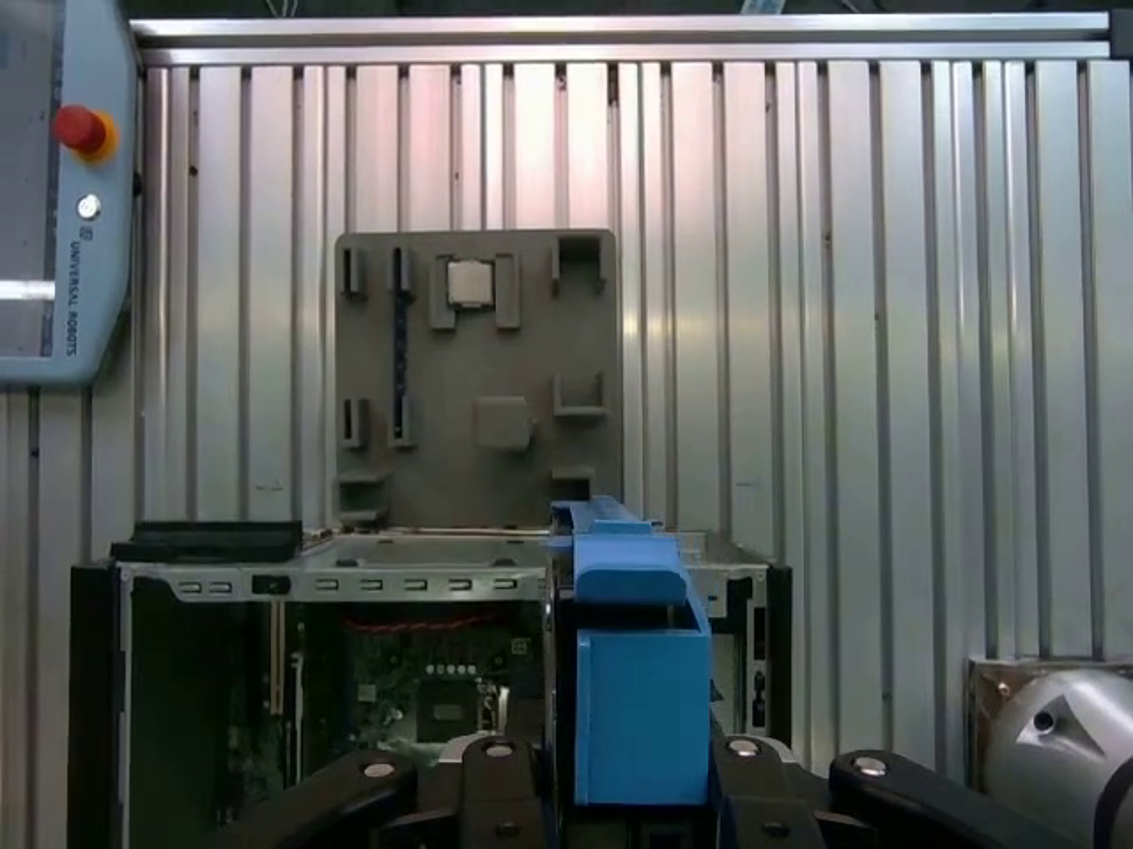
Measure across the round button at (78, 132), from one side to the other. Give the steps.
True size ≈ 3.0 cm
Opposite edges: (70, 149), (90, 110)
Apparent size = √((90 − 70)² + (149 − 110)²) = 44 px
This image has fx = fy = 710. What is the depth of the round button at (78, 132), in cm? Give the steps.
Depth = focal length × true size ÷ apparent size = 710 × 3.0 ÷ 44 = 48.4 cm
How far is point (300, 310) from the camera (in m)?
0.53
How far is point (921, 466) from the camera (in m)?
0.53
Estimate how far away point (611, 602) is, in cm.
11.7
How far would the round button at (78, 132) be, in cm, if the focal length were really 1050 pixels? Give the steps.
Depth = focal length × true size ÷ apparent size = 1050 × 3.0 ÷ 44 = 71.6 cm
